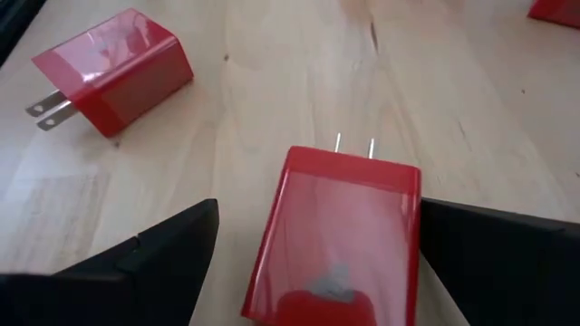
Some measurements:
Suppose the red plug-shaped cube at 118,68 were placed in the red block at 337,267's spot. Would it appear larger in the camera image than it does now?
yes
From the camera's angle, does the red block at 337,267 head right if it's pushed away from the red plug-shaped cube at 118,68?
yes
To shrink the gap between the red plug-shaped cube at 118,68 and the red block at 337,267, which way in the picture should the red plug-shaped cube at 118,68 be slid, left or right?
right
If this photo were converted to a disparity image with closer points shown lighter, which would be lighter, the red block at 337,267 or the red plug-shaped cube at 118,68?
the red block
